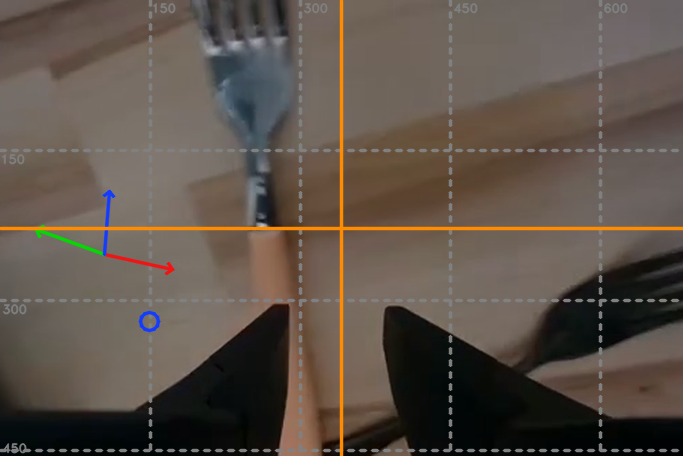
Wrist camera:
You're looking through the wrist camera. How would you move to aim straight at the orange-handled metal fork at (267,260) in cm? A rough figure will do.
left by 2 cm, up by 0 cm

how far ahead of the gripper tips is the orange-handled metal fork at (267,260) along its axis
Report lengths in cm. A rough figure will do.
4 cm

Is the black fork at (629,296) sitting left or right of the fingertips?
right

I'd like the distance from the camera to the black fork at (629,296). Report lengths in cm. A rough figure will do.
13 cm

